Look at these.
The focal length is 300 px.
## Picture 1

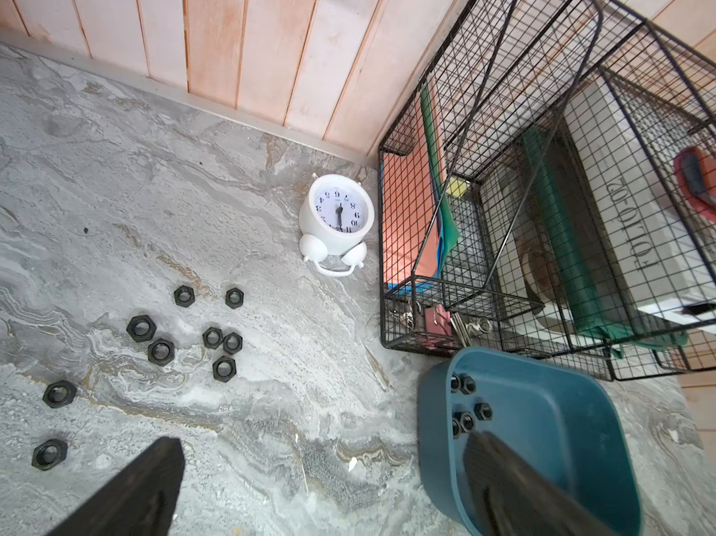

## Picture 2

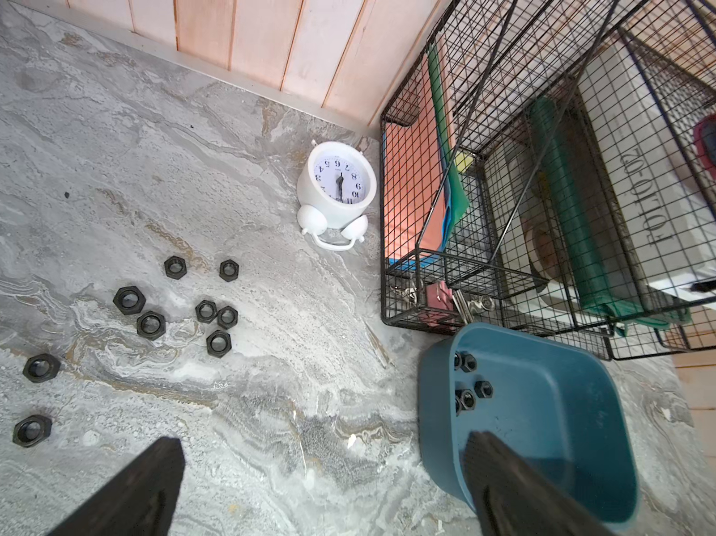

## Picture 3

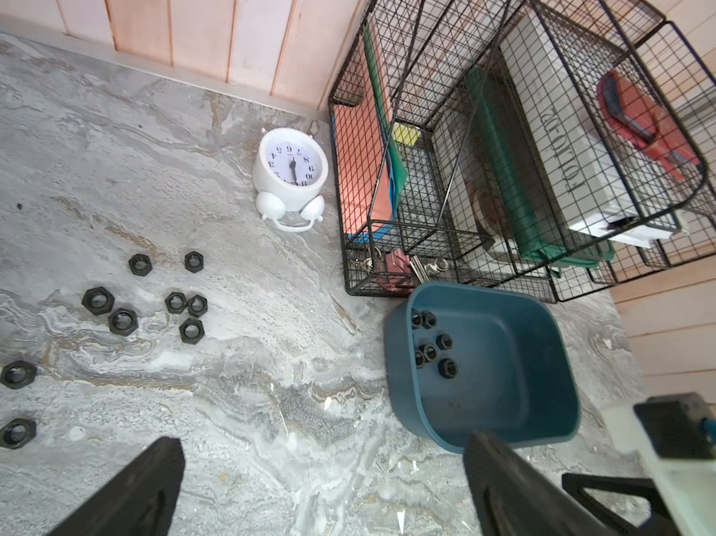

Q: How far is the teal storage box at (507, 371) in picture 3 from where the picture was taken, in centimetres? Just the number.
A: 43.7
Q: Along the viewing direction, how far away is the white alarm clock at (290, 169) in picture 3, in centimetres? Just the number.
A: 35.6
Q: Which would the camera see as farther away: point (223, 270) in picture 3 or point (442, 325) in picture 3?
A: point (442, 325) in picture 3
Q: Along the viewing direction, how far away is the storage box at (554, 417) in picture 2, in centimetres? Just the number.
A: 40.6
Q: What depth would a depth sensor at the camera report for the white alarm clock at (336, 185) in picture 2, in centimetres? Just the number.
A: 34.7
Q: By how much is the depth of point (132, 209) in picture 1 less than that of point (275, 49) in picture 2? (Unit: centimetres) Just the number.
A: 8.5
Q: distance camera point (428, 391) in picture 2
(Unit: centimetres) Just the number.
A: 31.1
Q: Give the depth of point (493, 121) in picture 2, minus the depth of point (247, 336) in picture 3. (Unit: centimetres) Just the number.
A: 18.3
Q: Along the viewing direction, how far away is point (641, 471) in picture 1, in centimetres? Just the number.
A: 45.5
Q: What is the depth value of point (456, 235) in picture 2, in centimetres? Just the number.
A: 44.3
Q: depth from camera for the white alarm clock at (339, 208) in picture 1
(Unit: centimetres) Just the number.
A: 36.7
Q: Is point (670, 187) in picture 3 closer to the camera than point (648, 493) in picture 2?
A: Yes
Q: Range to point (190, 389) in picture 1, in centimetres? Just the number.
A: 25.5
